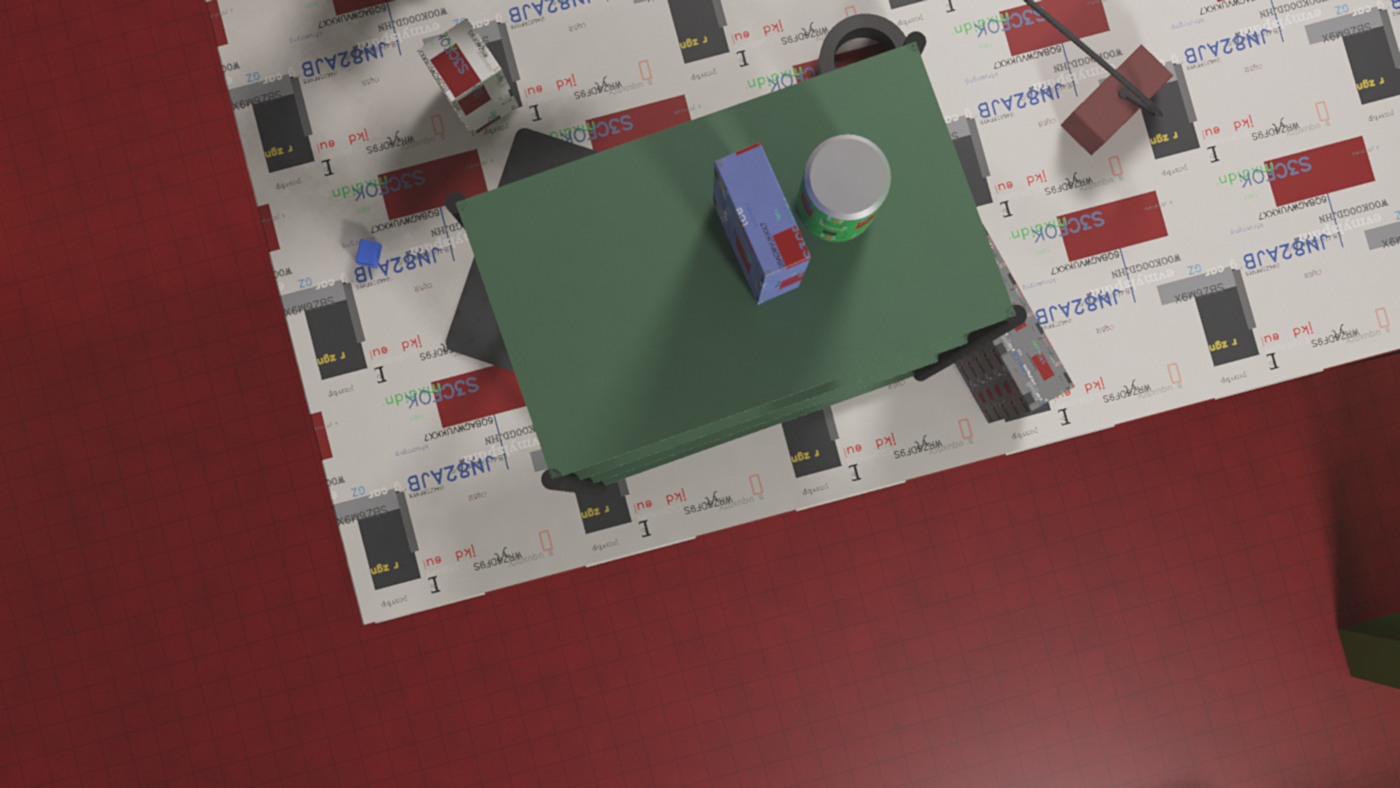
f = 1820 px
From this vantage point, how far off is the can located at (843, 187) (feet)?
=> 4.5ft
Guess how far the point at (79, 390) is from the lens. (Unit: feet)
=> 9.7ft
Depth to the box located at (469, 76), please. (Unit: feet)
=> 6.6ft
